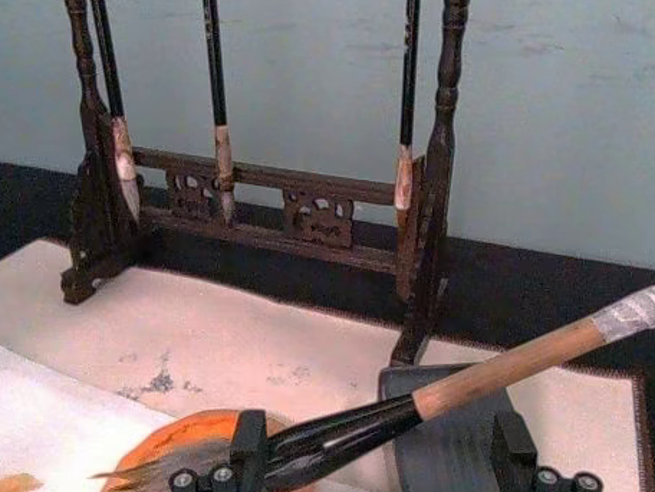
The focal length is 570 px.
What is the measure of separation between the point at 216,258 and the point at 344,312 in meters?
0.13

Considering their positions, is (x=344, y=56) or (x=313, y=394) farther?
(x=344, y=56)

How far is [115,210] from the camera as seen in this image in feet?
1.42

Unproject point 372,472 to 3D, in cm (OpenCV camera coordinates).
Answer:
(2.3, 11.4, 28.4)

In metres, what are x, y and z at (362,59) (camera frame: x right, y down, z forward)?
(0.030, -0.158, 0.479)

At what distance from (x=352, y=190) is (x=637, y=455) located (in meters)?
0.21

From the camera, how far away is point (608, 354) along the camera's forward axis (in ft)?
1.18

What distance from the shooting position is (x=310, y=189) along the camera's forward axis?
35.9cm

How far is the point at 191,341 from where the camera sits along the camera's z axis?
0.38 metres

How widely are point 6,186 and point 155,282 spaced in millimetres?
312

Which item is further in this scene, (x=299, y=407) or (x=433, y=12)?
(x=433, y=12)

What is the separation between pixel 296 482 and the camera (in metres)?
0.23

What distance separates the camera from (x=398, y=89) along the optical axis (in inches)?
18.83

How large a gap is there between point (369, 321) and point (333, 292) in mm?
47

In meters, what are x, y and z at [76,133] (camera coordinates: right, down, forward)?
(-0.282, -0.127, 0.650)

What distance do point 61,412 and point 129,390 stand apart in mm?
38

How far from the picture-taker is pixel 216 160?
36.6 centimetres

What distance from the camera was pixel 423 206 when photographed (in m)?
0.32

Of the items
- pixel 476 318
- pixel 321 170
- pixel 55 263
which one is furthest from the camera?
pixel 321 170

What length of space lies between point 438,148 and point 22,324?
314 mm

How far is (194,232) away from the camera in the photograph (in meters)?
0.41

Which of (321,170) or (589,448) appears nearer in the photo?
(589,448)

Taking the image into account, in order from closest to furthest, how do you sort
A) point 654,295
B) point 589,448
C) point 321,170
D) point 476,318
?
1. point 654,295
2. point 589,448
3. point 476,318
4. point 321,170
